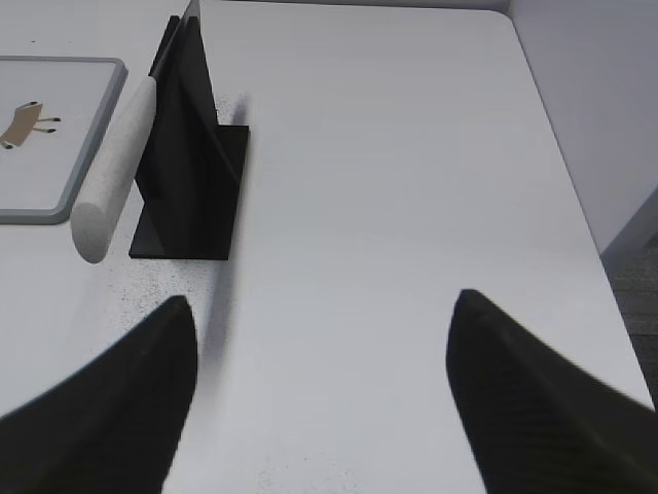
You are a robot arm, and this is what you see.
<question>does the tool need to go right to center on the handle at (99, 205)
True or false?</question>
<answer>false</answer>
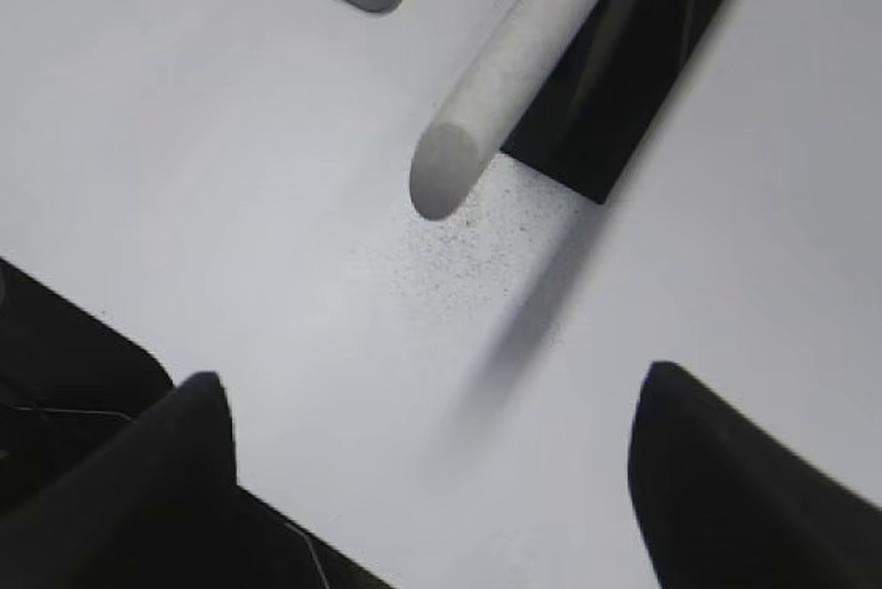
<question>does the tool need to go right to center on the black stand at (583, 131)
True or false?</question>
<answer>true</answer>
